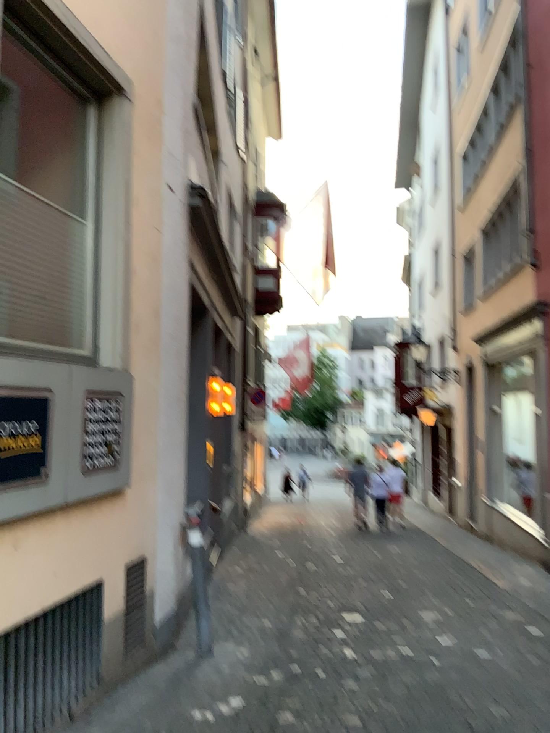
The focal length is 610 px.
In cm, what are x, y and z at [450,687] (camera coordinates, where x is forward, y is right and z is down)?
(384, 111, 207)

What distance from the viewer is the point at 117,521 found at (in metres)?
3.61

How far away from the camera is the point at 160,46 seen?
4305 mm

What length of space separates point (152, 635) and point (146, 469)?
112cm

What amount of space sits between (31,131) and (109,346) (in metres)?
1.49

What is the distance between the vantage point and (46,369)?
2.95m

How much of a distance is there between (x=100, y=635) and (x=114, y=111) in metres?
3.14

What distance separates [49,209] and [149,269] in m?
0.97

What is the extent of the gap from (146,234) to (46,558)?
2.17 meters

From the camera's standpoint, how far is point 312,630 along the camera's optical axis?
15.8ft

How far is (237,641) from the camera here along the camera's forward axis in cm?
457

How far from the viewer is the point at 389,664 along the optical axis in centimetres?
420

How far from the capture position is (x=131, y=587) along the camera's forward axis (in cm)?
384

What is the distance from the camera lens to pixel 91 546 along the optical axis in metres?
3.33

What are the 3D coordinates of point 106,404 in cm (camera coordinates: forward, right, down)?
(341, -94, 25)

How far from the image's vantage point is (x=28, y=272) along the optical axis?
3109 mm

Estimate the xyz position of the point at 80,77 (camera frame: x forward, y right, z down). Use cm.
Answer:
(363, -115, -167)
